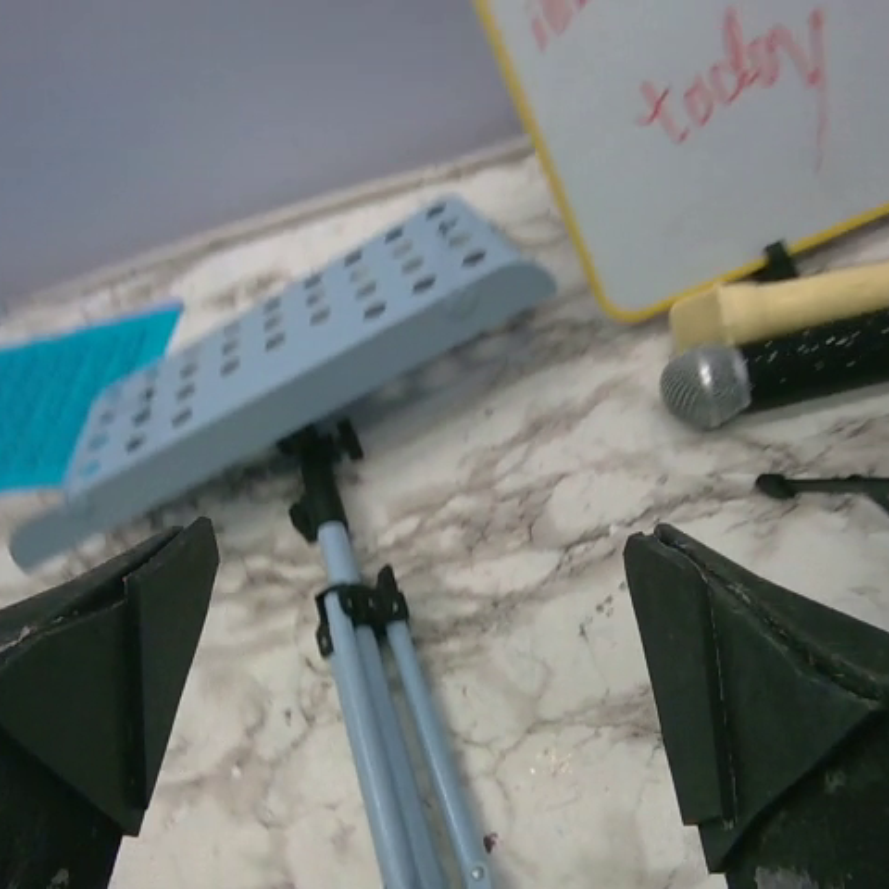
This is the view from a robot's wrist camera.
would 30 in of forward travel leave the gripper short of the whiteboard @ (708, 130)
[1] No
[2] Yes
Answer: 1
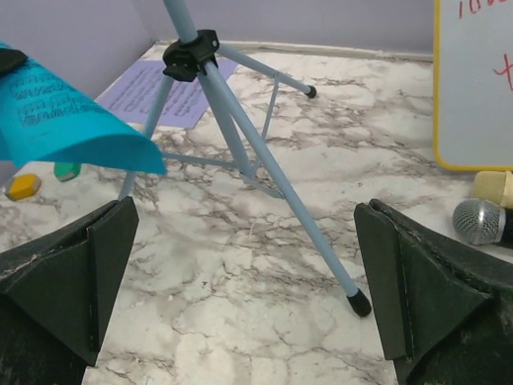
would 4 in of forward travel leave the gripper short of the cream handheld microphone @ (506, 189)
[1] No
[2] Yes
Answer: 2
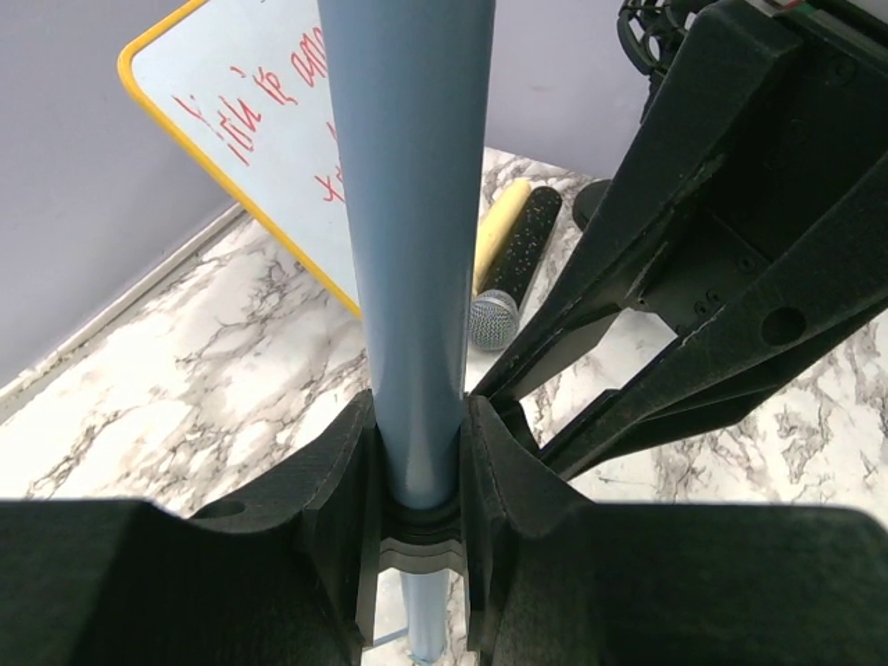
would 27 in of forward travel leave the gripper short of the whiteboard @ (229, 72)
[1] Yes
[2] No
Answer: 2
